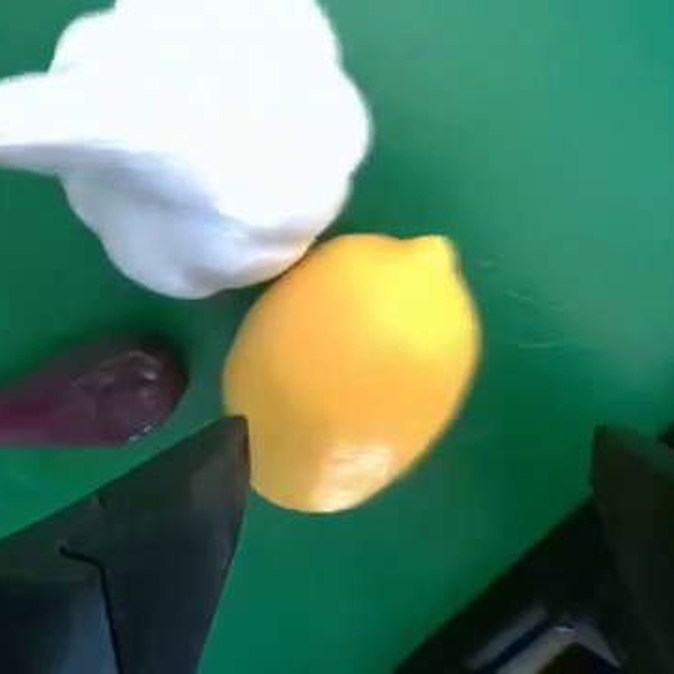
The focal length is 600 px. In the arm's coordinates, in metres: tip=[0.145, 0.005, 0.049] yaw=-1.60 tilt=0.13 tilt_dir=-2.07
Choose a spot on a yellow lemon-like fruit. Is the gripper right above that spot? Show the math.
Yellow lemon-like fruit: at (352, 366)
Where the gripper would land: (420, 414)
Offset right in the picture ≈ -0.013 m
Offset up in the picture ≈ 0.011 m
Picture right, in the arm's axes = (cos(yaw), sin(yaw)) = (cos(-1.60), sin(-1.60)) = (-0.029, -1.000)
Picture up, in the arm's axes = (-sin(yaw), cos(yaw)) = (1.000, -0.029)
Move = offset right · picture right + offset up · picture up = -0.013 · (-0.029, -1.000) + 0.011 · (1.000, -0.029) = (0.011, 0.013) m
New position = tip + move = (0.145, 0.005) + (0.011, 0.013) = (0.156, 0.018) m
Distance to move = √(0.011² + 0.013²) = 0.017 m
Lined up (within 0.02 m)? 0.017 < 0.02, so yes
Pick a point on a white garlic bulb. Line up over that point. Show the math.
White garlic bulb: at (184, 139)
Where the gripper would land: (420, 414)
Offset right in the picture ≈ -0.039 m
Offset up in the picture ≈ 0.052 m
Picture right, in the arm's axes = (cos(yaw), sin(yaw)) = (cos(-1.60), sin(-1.60)) = (-0.029, -1.000)
Picture up, in the arm's axes = (-sin(yaw), cos(yaw)) = (1.000, -0.029)
Move = offset right · picture right + offset up · picture up = -0.039 · (-0.029, -1.000) + 0.052 · (1.000, -0.029) = (0.053, 0.037) m
New position = tip + move = (0.145, 0.005) + (0.053, 0.037) = (0.198, 0.042) m
Distance to move = √(0.053² + 0.037²) = 0.065 m
Already lined up (within 0.02 m)? 0.065 ≥ 0.02, so no
